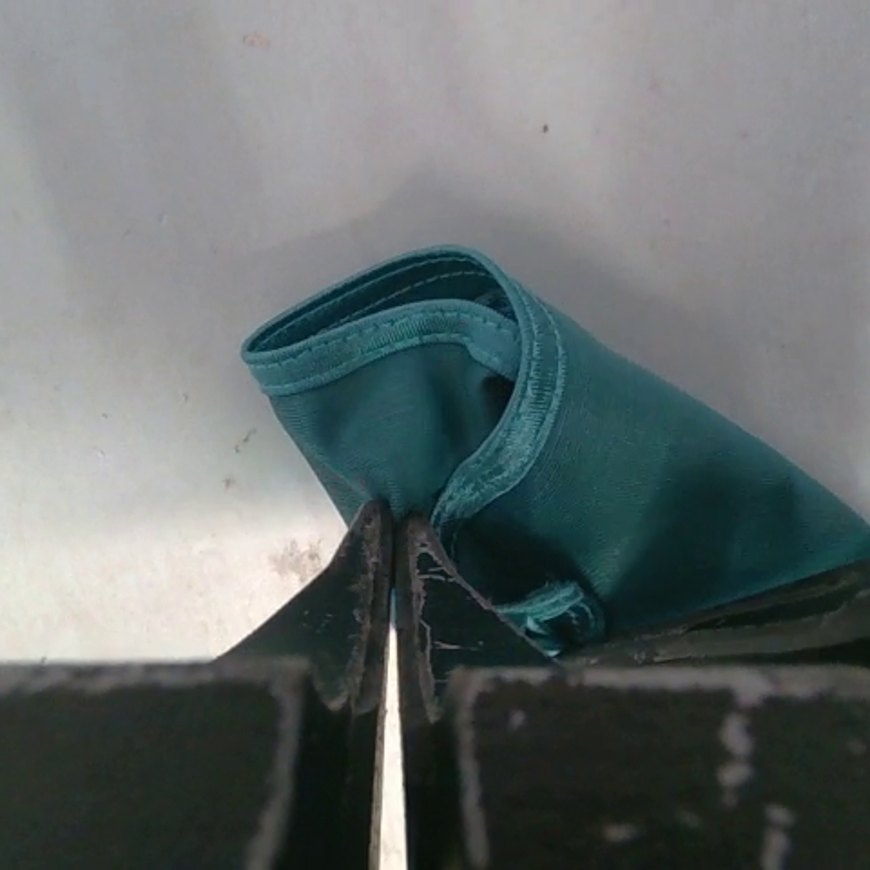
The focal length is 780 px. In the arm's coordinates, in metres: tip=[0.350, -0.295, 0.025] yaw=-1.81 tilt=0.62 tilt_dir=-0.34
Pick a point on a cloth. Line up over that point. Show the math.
Cloth: at (618, 512)
Where the gripper would land: (393, 506)
Offset right in the image ~ 0.042 m
Offset up in the image ~ 0.004 m
Image right, in the arm's axes = (cos(yaw), sin(yaw)) = (cos(-1.81), sin(-1.81)) = (-0.237, -0.972)
Image up, in the arm's axes = (-sin(yaw), cos(yaw)) = (0.972, -0.237)
Move = offset right * image right + offset up * image up = 0.042 * (-0.237, -0.972) + 0.004 * (0.972, -0.237) = (-0.006, -0.042) m
Goal = tip + move = (0.350, -0.295) + (-0.006, -0.042) = (0.344, -0.337) m
Distance to move = sqrt((-0.006)**2 + (-0.042)**2) = 0.042 m
Lined up already (within 0.02 m)? 0.042 >= 0.02, so no
